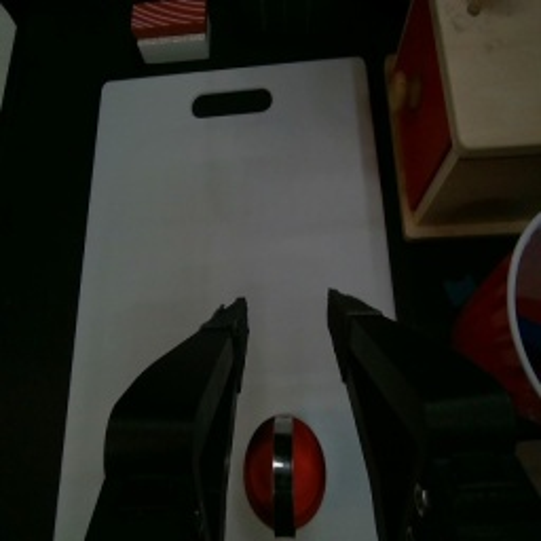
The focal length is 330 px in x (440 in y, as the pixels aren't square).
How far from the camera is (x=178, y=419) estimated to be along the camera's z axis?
0.234ft

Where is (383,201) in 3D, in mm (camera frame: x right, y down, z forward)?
(97, -44, 282)

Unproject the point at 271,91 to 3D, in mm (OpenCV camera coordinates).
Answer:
(1, -126, 310)

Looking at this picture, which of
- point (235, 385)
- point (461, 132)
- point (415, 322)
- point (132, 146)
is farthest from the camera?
point (132, 146)

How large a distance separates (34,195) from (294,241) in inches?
9.47

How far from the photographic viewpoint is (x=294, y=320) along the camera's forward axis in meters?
0.262

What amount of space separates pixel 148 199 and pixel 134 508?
0.832ft

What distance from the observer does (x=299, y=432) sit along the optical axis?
0.208 metres

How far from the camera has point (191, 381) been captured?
0.271 feet

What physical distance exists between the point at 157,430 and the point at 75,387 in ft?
0.768

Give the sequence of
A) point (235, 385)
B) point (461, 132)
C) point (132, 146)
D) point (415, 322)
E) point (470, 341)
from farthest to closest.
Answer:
point (132, 146) → point (415, 322) → point (470, 341) → point (461, 132) → point (235, 385)

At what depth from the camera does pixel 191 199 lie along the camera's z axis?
290 mm

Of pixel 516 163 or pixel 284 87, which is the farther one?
pixel 284 87

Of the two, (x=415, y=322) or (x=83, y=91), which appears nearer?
(x=415, y=322)

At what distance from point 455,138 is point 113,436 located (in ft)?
0.667

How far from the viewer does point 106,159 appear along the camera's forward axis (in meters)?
0.304

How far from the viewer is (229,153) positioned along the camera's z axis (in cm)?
29.8

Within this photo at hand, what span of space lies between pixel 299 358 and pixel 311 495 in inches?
2.97

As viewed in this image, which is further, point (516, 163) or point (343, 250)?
point (343, 250)

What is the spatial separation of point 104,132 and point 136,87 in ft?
0.148

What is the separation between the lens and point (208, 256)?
10.93 inches

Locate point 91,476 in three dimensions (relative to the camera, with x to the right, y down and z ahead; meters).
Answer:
(-0.134, 0.116, 0.245)

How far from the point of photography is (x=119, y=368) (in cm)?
26.1
